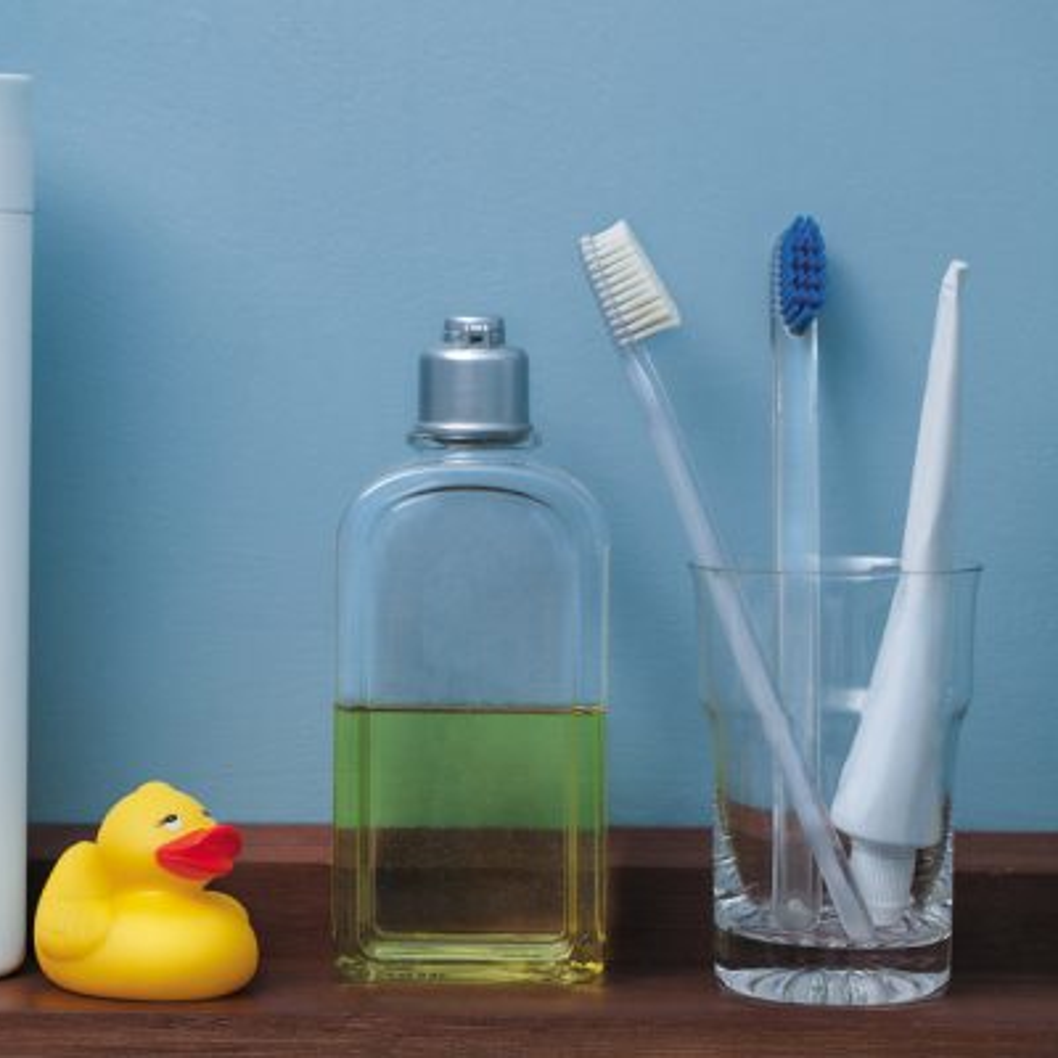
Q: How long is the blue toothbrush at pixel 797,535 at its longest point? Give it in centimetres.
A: 18.3
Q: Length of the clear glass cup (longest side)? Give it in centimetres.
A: 11.0
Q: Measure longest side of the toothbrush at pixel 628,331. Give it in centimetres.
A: 19.1
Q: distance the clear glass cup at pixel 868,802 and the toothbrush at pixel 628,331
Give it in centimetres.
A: 13.5
